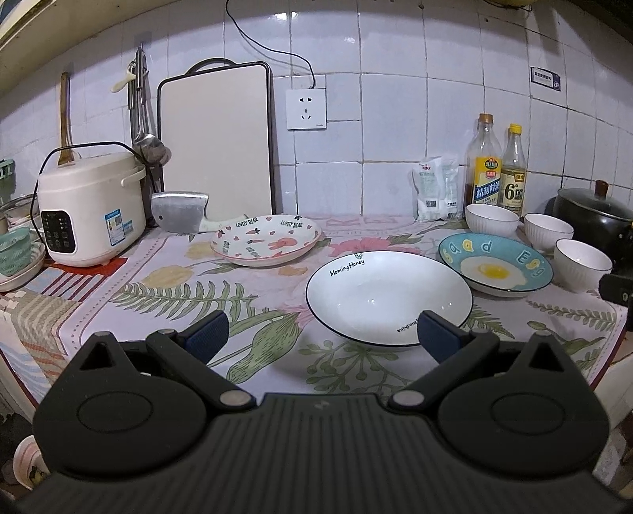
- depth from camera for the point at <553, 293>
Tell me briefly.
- Roughly 35.0 cm.
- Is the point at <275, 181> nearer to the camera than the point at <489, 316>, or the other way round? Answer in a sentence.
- The point at <489, 316> is closer.
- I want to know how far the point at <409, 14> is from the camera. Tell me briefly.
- Close to 49.7 cm.
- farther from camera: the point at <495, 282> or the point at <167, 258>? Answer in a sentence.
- The point at <167, 258> is the farther one.
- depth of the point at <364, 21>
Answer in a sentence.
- The point at <364, 21> sits about 51.2 cm away.
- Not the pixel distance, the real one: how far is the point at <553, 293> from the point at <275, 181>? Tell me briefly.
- Around 60.6 cm.
